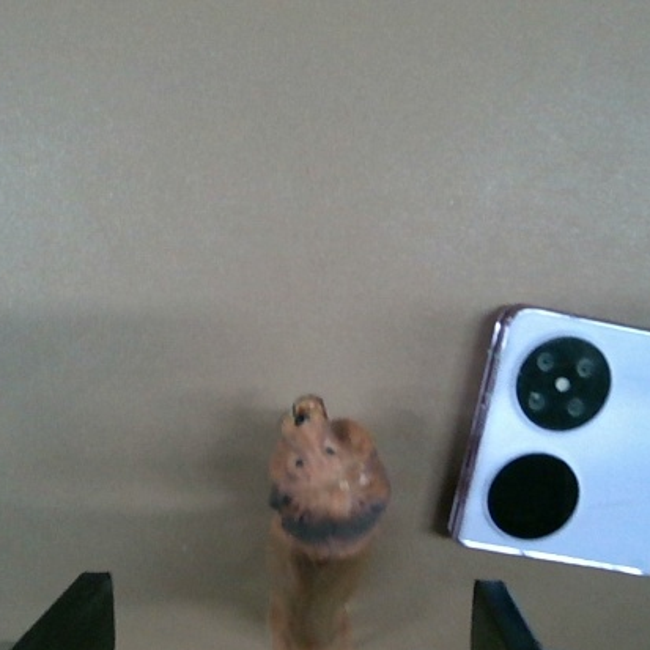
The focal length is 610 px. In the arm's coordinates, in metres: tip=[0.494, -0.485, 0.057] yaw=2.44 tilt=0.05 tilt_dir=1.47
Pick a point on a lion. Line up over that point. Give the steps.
Lion: at (321, 542)
Spot straight below the gripper: (294, 599)
Offset right in the picture ≈ 0.008 m
Offset up in the picture ≈ 0.025 m
Picture right, in the arm's axes = (cos(yaw), sin(yaw)) = (cos(2.44), sin(2.44)) = (-0.764, 0.645)
Picture up, in the arm's axes = (-sin(yaw), cos(yaw)) = (-0.645, -0.764)
Move = offset right × picture right + offset up × picture up = 0.008 × (-0.764, 0.645) + 0.025 × (-0.645, -0.764) = (-0.022, -0.014) m
New position = tip + move = (0.494, -0.485) + (-0.022, -0.014) = (0.472, -0.499) m
Distance to move = √((-0.022)² + (-0.014)²) = 0.026 m
Lined up to begin with (within 0.02 m)? 0.026 ≥ 0.02, so no
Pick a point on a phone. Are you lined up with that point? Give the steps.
Phone: at (587, 438)
Spot straight below the gripper: (294, 599)
Offset right in the picture ≈ 0.095 m
Offset up in the picture ≈ 0.037 m
Picture right, in the arm's axes = (cos(yaw), sin(yaw)) = (cos(2.44), sin(2.44)) = (-0.764, 0.645)
Picture up, in the arm's axes = (-sin(yaw), cos(yaw)) = (-0.645, -0.764)
Move = offset right × picture right + offset up × picture up = 0.095 × (-0.764, 0.645) + 0.037 × (-0.645, -0.764) = (-0.096, 0.033) m
New position = tip + move = (0.494, -0.485) + (-0.096, 0.033) = (0.398, -0.452) m
Distance to move = √((-0.096)² + 0.033²) = 0.102 m
Lined up (within 0.02 m)? 0.102 ≥ 0.02, so no
